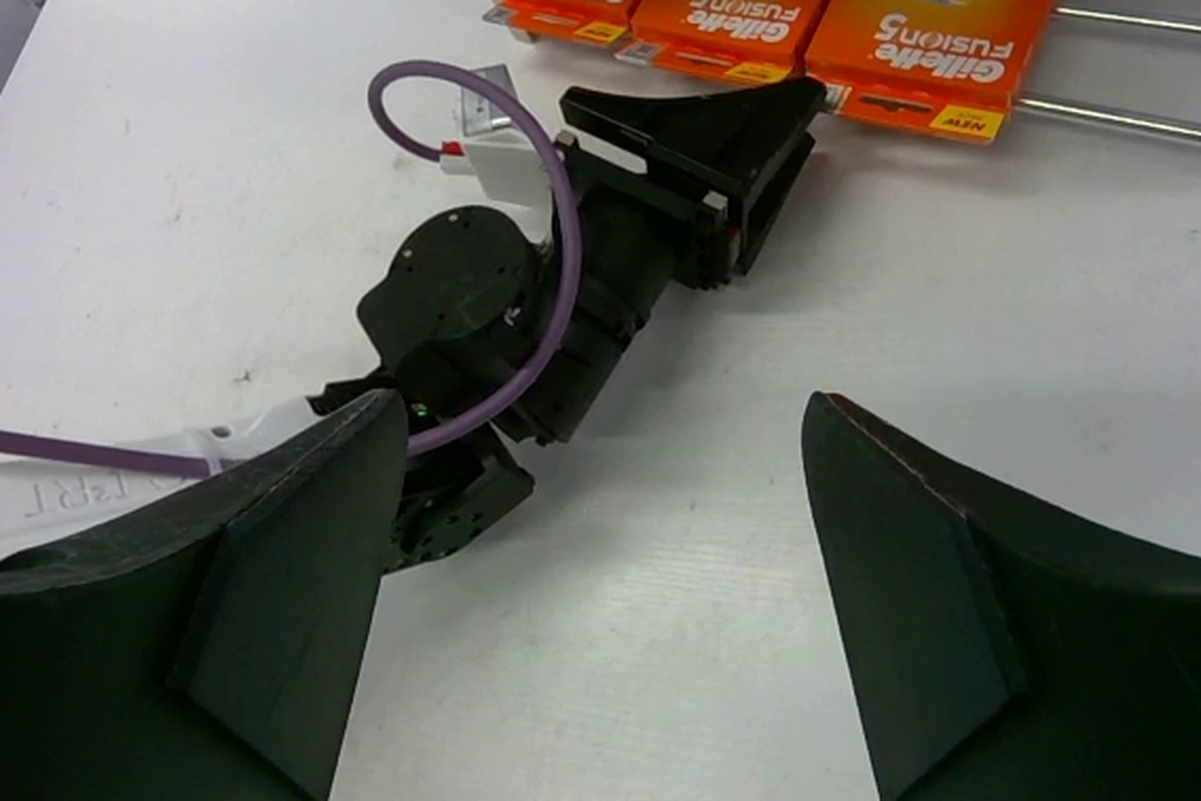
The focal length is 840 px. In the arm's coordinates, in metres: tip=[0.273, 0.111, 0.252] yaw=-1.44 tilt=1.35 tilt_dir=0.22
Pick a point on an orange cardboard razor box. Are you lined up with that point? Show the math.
Orange cardboard razor box: pixel (931, 28)
Going straight down, the gripper lands at: (809, 577)
Offset right in the picture ≈ 0.092 m
Offset up in the picture ≈ 0.240 m
Picture right, in the arm's axes = (cos(yaw), sin(yaw)) = (cos(-1.44), sin(-1.44)) = (0.130, -0.991)
Picture up, in the arm's axes = (-sin(yaw), cos(yaw)) = (0.991, 0.130)
Move = offset right × picture right + offset up × picture up = 0.092 × (0.130, -0.991) + 0.240 × (0.991, 0.130) = (0.250, -0.060) m
Goal = tip + move = (0.273, 0.111) + (0.250, -0.060) = (0.523, 0.051) m
Length of the move = √(0.250² + (-0.060)²) = 0.257 m
Lined up (within 0.02 m)? 0.257 ≥ 0.02, so no
